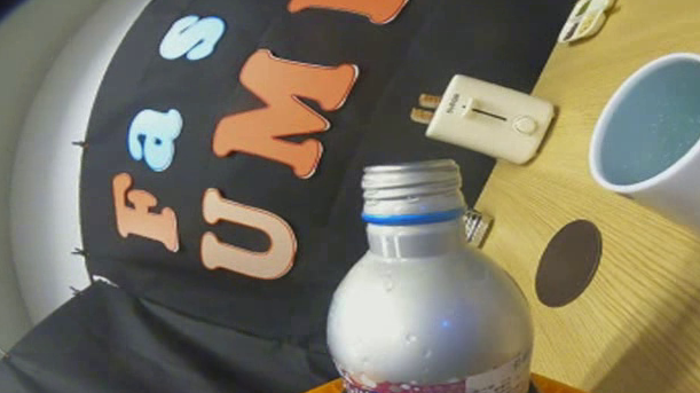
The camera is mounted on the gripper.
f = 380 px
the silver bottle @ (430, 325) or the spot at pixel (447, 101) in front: the silver bottle @ (430, 325)
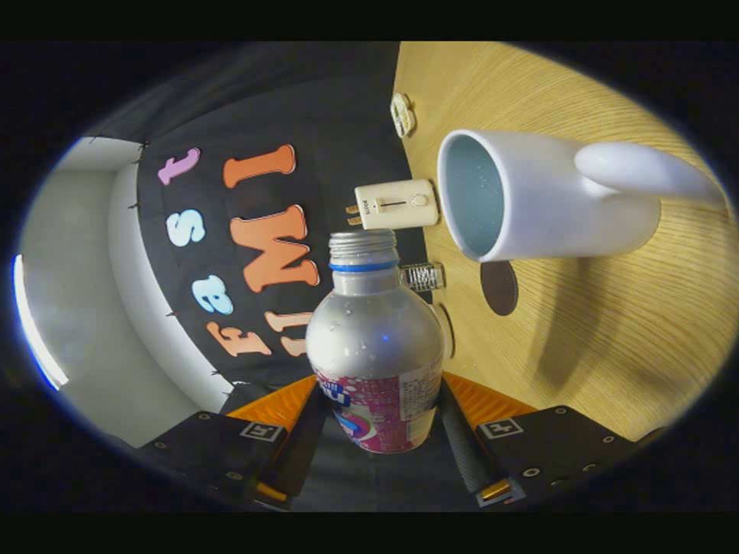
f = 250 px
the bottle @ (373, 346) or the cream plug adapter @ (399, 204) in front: the bottle
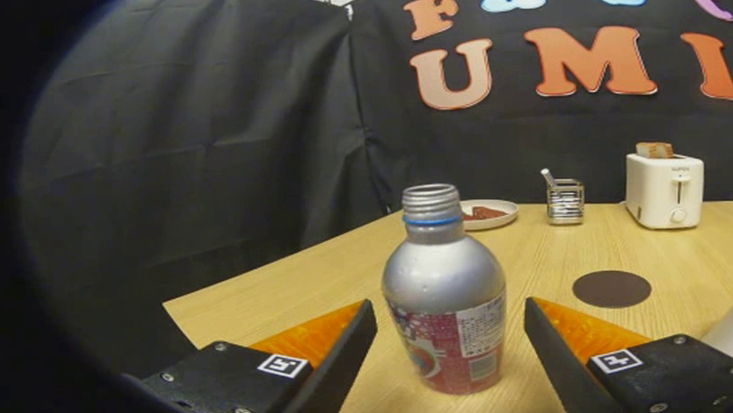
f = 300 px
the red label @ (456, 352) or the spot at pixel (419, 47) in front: the red label @ (456, 352)
